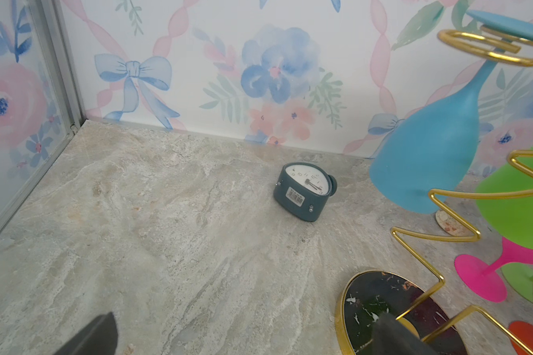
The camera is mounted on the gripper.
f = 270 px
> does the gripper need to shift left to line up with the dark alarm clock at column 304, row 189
no
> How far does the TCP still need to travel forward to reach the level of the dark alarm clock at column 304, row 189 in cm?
around 29.8 centimetres
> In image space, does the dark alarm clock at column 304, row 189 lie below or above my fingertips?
above
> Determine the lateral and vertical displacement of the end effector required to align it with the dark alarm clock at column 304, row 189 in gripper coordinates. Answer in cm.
9.8 centimetres to the right, 11.7 centimetres down
